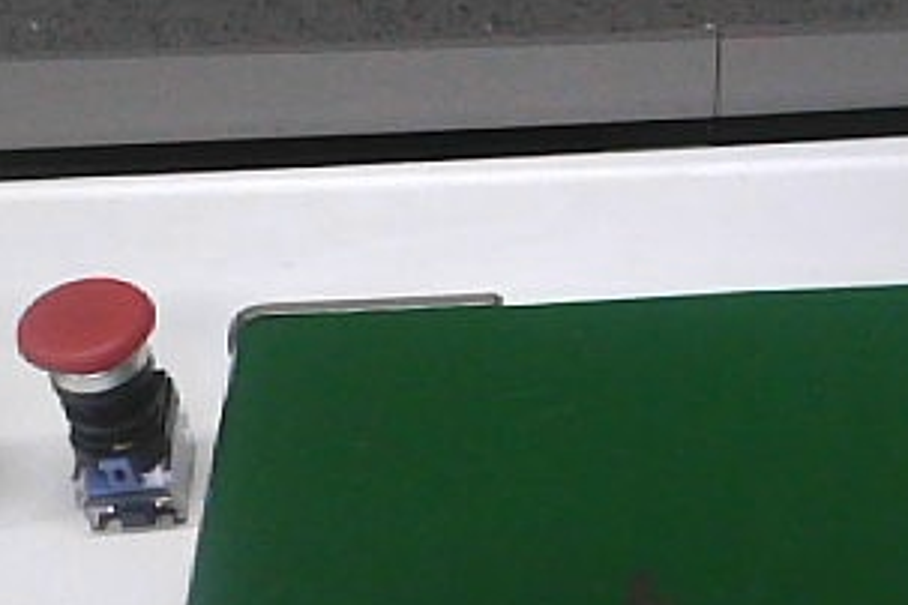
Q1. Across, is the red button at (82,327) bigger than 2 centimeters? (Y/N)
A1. Y

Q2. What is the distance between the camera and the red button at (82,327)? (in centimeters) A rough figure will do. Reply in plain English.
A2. Relative to the camera, the red button at (82,327) sits at a depth of 42 centimeters.

